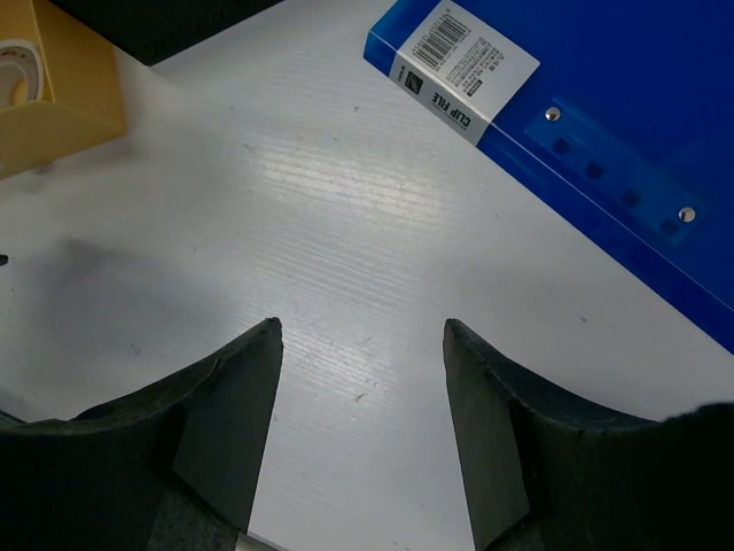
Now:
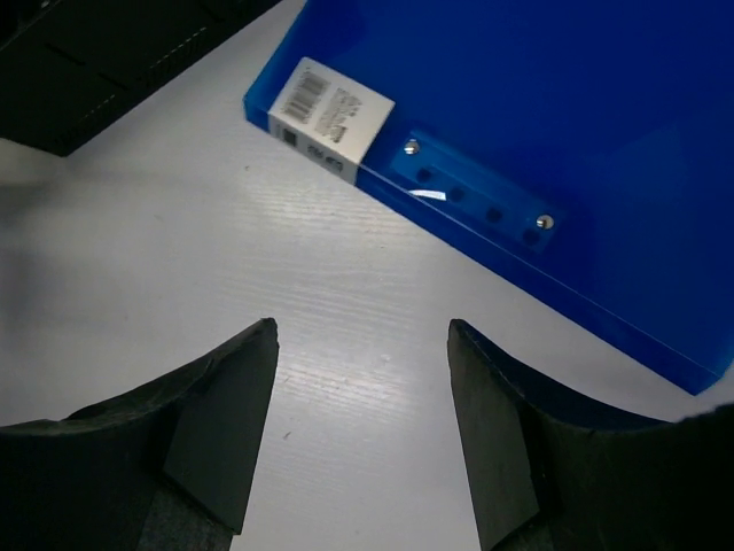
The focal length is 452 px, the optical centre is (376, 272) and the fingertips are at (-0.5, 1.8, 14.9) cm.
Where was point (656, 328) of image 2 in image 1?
out of view
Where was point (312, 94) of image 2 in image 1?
[449, 40]
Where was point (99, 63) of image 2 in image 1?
out of view
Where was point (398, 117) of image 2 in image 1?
[540, 79]
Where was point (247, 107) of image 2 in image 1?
[369, 42]
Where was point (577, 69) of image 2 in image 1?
out of view
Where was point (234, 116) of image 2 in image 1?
[352, 50]
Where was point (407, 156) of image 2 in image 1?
[546, 122]
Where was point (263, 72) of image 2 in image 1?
[395, 6]
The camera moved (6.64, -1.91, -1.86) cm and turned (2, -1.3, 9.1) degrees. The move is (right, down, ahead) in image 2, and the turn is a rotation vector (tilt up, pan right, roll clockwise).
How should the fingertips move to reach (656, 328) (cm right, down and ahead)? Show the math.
Same point in image 1: out of view, so can't triangulate
Depth ~ 23.0 cm
Right of the camera ~ 14.4 cm
Down from the camera ~ 2.8 cm
From the fingertips = (right, down, depth) - fingertips = (14.4, 2.8, 23.0) - (-0.5, 1.8, 14.9) = (14.9, 1.0, 8.1) cm
Between the fingers? no
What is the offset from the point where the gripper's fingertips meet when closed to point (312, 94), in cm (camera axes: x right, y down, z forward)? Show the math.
Same point in image 1: (449, 40)
Lens distortion: small
Corrected for the turn = (449, 40) rotated by (-2, 1.3, -9.1) degrees = (422, 50)
Disparity in x = 422 - 312 = 110 px
Pixels from centre = 422 - 376 = 46 px
Depth = (focal length * move right - pixels from centre * move ahead) / disparity = (452 * 6.64 - 46 * (-1.86)) / 110 = (3001.28 - (-85.56)) / 110 = 3086.84 / 110 = 28.1 cm
Right of the camera = (x - centre x) * depth / focal length = (312 - 376) * 28.1 / 452 = -4.0 cm
Down from the camera = (y - centre y) * depth / focal length = (94 - 272) * 28.1 / 452 = -11.1 cm
From the fingertips = (right, down, depth) - fingertips = (-4.0, -11.1, 28.1) - (-0.5, 1.8, 14.9) = (-3.5, -12.9, 13.2) cm
Between the fingers? no
